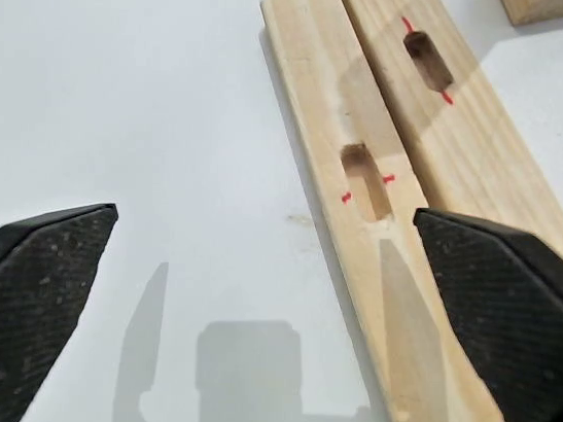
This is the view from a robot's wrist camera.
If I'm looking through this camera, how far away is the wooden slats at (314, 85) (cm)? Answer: 14.4 centimeters
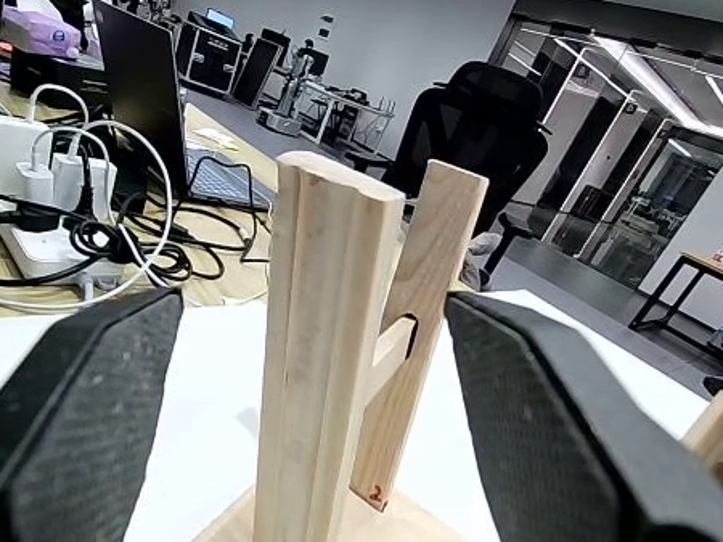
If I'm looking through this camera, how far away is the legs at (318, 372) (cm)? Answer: 16.0 centimeters
